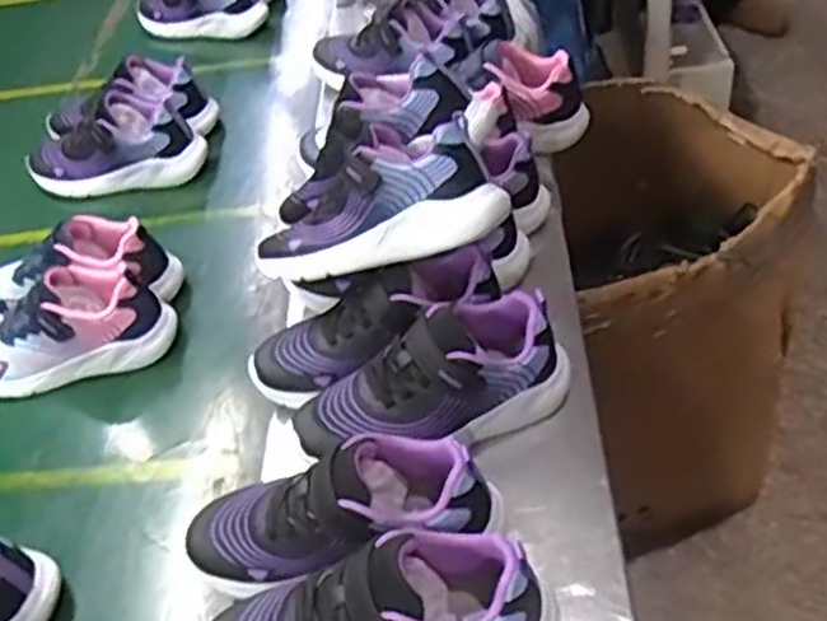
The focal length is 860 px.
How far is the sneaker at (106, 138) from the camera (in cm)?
103.3
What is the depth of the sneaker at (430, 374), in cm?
65.4
